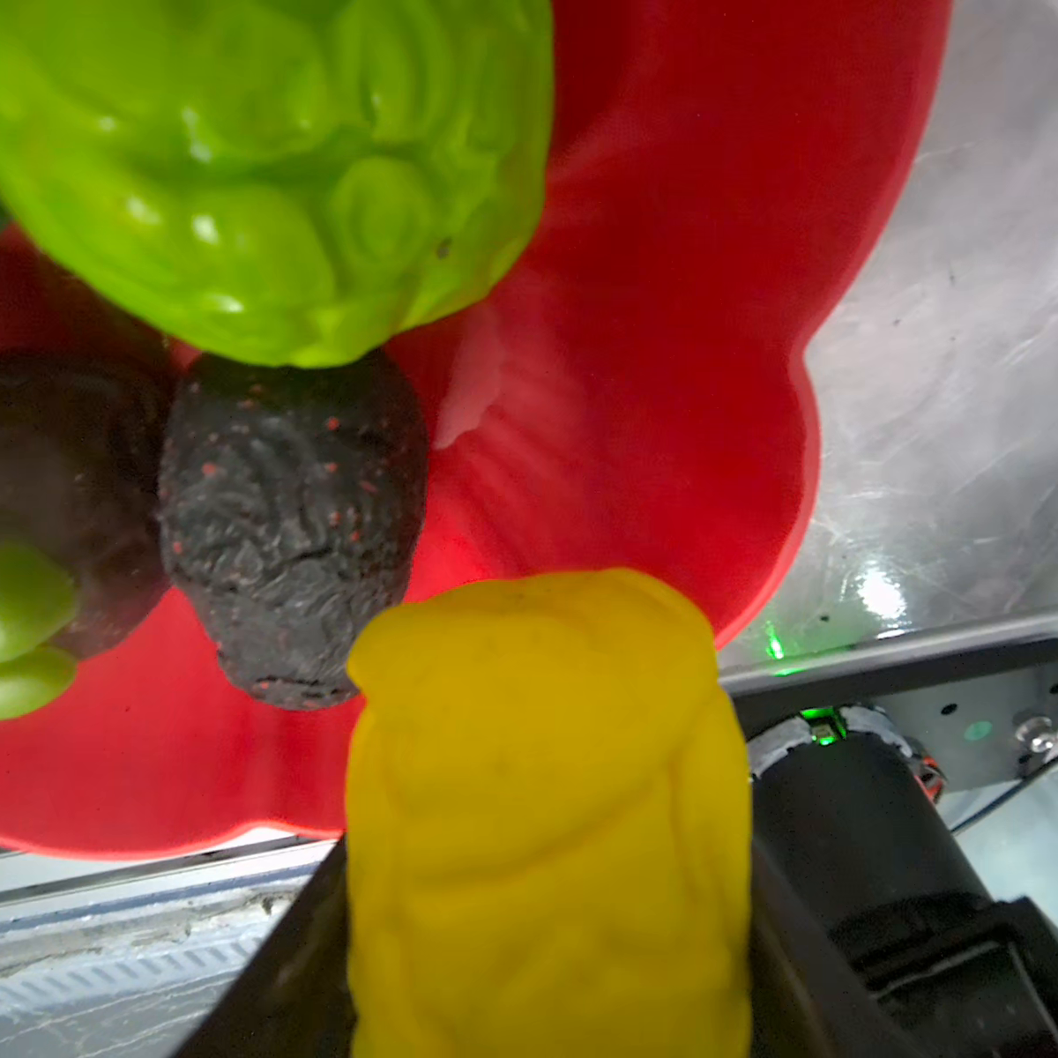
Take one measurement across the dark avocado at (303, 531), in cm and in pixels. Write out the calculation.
Real size ≈ 4.5 cm
Opposite edges: (160, 531), (420, 531)
Size in pixels = 420 − 160 = 260 px
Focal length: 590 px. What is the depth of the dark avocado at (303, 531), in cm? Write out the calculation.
Distance from the camera = focal length × real size / size in pixels = 590 × 4.5 / 260 = 10.2 cm
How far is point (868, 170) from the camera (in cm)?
8.1
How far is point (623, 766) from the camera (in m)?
0.069
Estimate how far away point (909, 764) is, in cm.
21.9
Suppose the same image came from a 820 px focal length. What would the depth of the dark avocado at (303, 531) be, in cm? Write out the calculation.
Distance from the camera = focal length × real size / size in pixels = 820 × 4.5 / 260 = 14.2 cm
